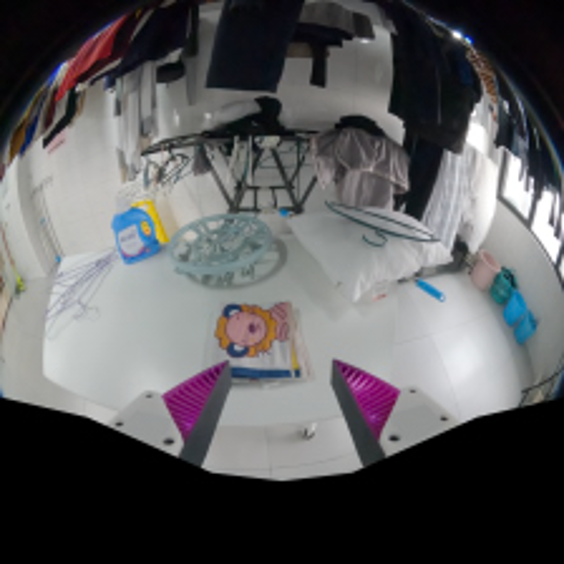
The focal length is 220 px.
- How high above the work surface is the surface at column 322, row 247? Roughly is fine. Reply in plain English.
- It's 9 centimeters up.
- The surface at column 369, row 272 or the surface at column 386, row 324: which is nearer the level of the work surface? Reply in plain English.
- It's the surface at column 386, row 324.
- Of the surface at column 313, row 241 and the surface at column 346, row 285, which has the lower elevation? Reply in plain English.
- The surface at column 346, row 285 is lower.
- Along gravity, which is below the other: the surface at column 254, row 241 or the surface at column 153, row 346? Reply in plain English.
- It's the surface at column 153, row 346.
